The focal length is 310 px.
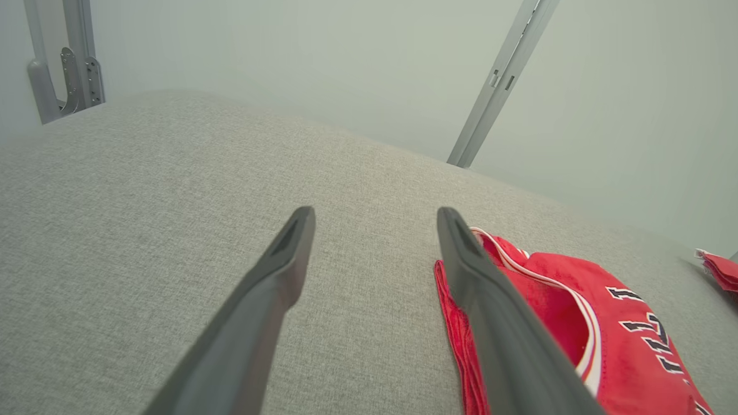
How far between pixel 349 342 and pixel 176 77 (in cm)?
74.9

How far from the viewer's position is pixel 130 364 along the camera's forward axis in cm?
15.3

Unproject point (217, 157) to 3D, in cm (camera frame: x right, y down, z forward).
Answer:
(-15.1, -5.0, 30.0)

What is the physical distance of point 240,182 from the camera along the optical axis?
27.9 cm

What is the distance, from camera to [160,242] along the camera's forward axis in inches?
8.21

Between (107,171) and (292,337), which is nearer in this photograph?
(292,337)

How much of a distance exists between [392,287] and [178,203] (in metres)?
0.183

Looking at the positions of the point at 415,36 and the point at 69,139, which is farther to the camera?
the point at 415,36

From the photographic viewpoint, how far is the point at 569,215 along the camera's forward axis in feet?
1.452

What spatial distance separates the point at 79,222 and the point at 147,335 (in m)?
0.106

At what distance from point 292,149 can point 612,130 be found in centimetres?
75.3

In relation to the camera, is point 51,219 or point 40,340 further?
point 51,219

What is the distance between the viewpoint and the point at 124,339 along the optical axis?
160 mm

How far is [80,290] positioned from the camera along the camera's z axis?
17.1cm

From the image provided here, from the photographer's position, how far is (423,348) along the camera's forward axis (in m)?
0.206

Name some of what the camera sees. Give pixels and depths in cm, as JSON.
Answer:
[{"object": "cloth", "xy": [372, 215], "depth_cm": 29.7}]

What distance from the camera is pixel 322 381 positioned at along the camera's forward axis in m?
0.174

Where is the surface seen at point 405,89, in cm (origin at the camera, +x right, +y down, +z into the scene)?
(8.2, -26.4, 67.4)
